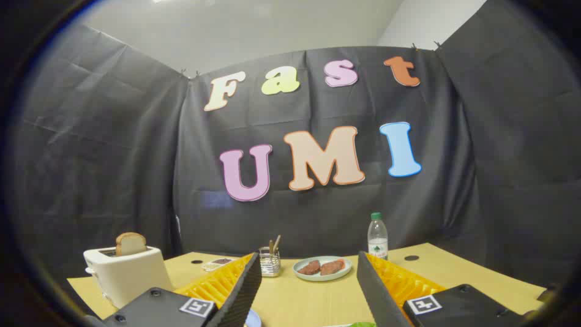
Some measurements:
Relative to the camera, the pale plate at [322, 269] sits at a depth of five hundred eighty-six millimetres.
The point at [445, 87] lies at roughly eight hundred fifty-three millimetres from the camera.
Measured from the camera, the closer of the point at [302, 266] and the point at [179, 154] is the point at [302, 266].
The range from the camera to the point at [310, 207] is nine hundred twenty-five millimetres.
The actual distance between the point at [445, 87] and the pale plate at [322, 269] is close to one thousand two hundred eighty-one millimetres.
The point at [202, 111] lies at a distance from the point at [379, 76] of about one thousand one hundred twenty-seven millimetres.
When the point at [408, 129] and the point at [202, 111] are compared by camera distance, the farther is the point at [202, 111].
